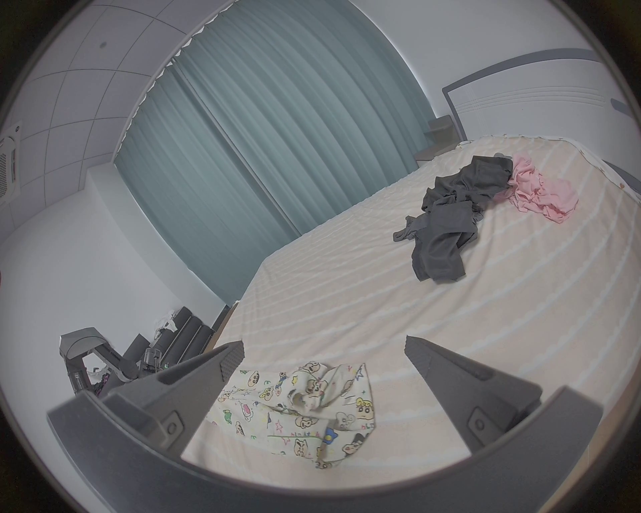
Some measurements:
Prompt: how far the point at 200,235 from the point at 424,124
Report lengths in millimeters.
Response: 2680 millimeters

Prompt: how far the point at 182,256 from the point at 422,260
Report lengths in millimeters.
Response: 2691 millimeters

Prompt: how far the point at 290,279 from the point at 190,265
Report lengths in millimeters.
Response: 2029 millimeters

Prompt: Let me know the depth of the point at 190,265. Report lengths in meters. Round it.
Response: 2.07 meters

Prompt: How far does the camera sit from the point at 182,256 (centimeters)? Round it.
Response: 200 centimeters

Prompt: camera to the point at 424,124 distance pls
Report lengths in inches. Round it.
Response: 46 inches

